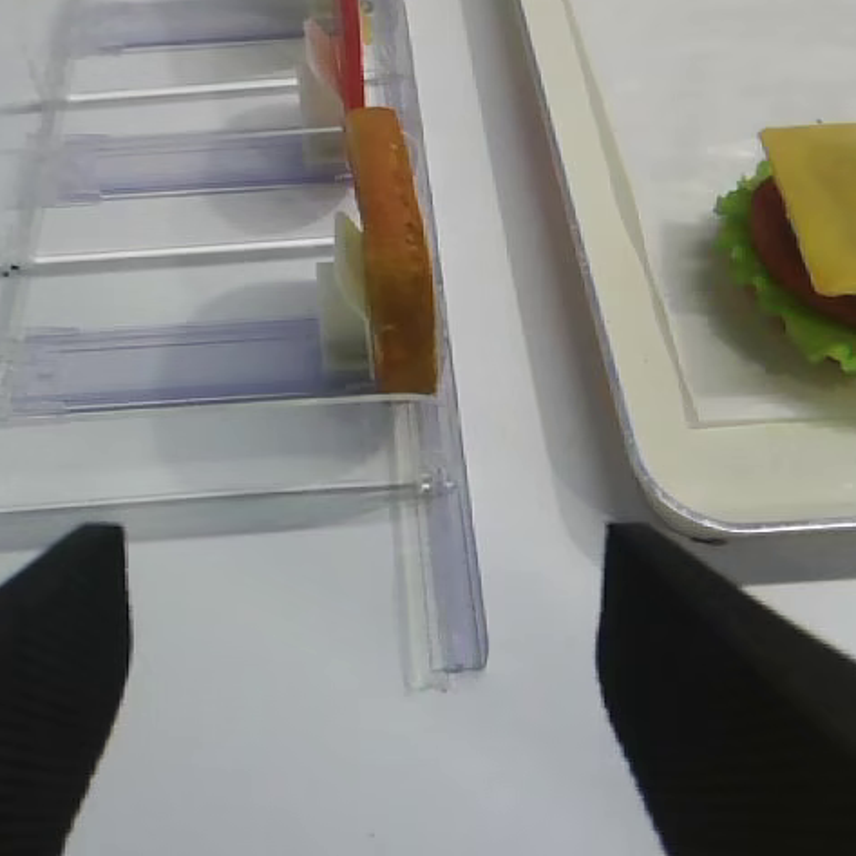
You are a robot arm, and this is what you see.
<question>The tray located at [844, 466] sits on which side of the fingers, left or right?</question>
<answer>right</answer>
<question>How far must I push the gripper forward so the fingertips line up with the tray located at [844, 466]? Give it in mm. Just the number.</question>
<answer>170</answer>
